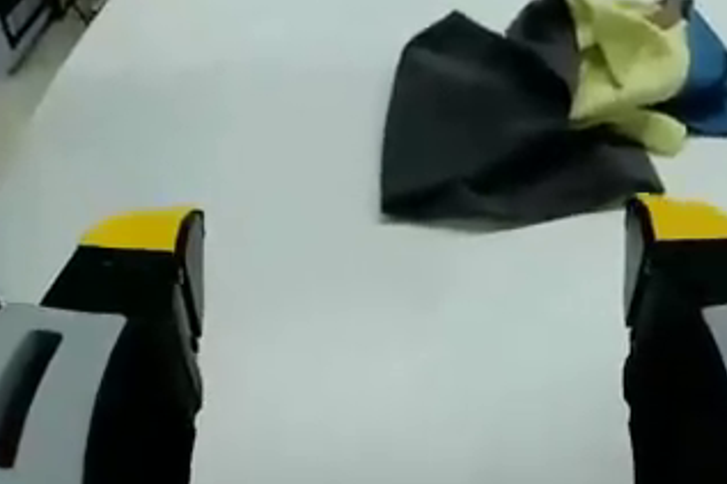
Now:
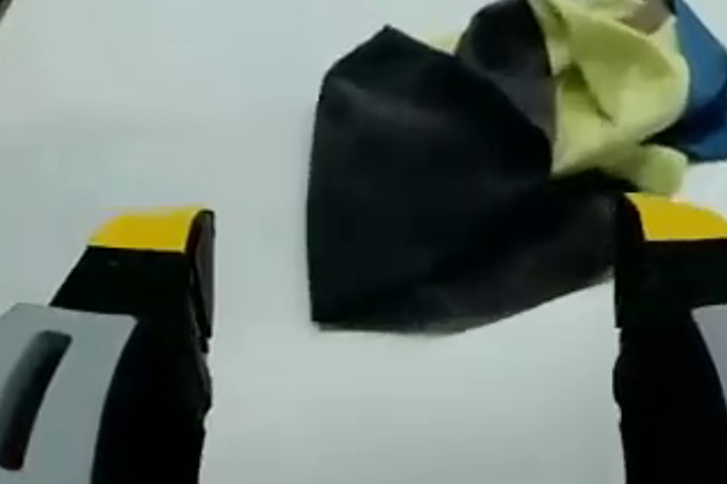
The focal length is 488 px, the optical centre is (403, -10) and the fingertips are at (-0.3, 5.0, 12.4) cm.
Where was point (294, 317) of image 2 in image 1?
[365, 210]
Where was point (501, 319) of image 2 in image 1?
[530, 226]
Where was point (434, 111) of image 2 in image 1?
[487, 71]
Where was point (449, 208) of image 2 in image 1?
[493, 137]
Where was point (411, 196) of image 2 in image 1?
[465, 127]
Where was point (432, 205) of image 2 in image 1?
[480, 134]
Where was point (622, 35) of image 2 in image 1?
[635, 23]
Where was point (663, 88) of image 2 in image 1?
[665, 65]
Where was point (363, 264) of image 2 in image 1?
[423, 175]
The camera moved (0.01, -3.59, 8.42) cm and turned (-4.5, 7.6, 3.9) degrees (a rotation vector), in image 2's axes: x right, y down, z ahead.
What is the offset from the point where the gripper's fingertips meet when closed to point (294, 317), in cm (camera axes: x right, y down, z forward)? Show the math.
In image 1: (365, 210)
Lens distortion: too large to triangulate
Estimated depth ≈ 17.7 cm
Right of the camera ≈ -4.8 cm
Down from the camera ≈ 14.5 cm
From the fingertips = (right, down, depth) - fingertips = (-4.8, 14.5, 17.7) - (-0.3, 5.0, 12.4) = (-4.5, 9.5, 5.3) cm
Is that point where the fingertips would close? no
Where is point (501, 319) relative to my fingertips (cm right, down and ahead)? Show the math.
In image 1: (530, 226)
Lens distortion: too large to triangulate
Estimated depth ≈ 17.4 cm
Right of the camera ≈ 4.3 cm
Down from the camera ≈ 14.4 cm
From the fingertips = (right, down, depth) - fingertips = (4.3, 14.4, 17.4) - (-0.3, 5.0, 12.4) = (4.6, 9.4, 5.0) cm
Is that point where the fingertips would close? no
